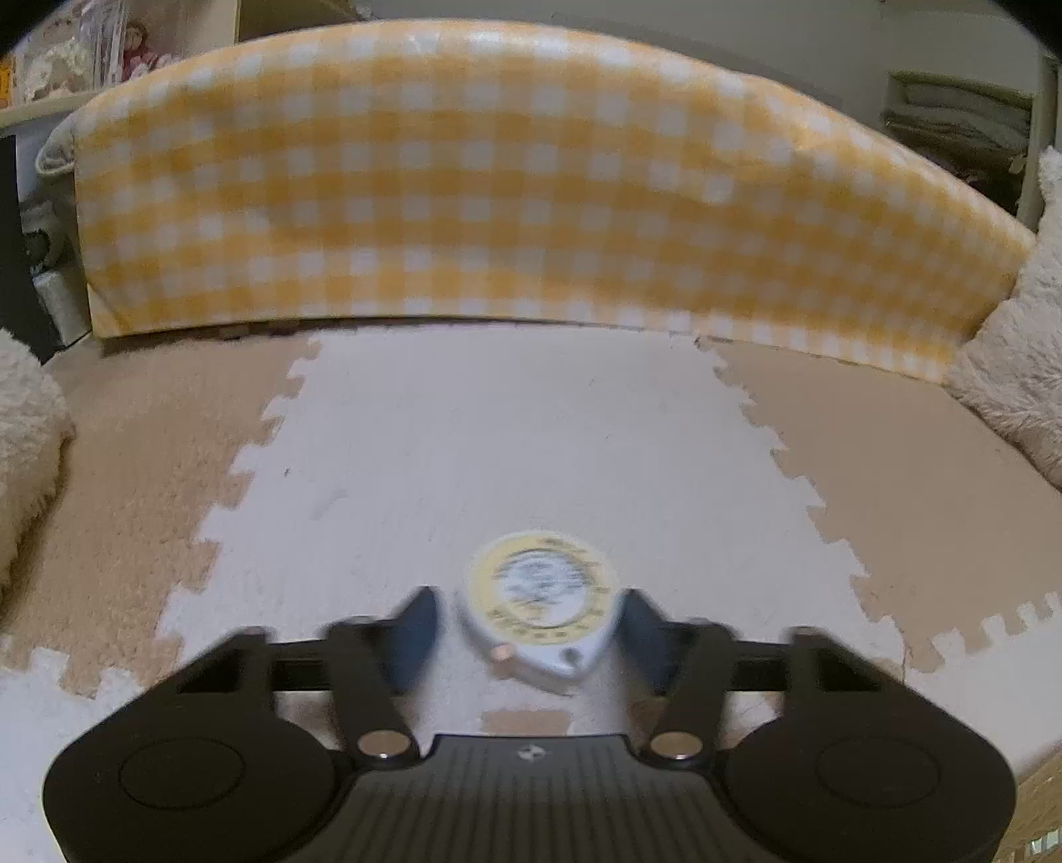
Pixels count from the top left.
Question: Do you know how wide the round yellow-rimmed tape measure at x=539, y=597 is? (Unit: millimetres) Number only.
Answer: 50

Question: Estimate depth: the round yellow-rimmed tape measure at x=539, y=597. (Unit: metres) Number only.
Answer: 0.154

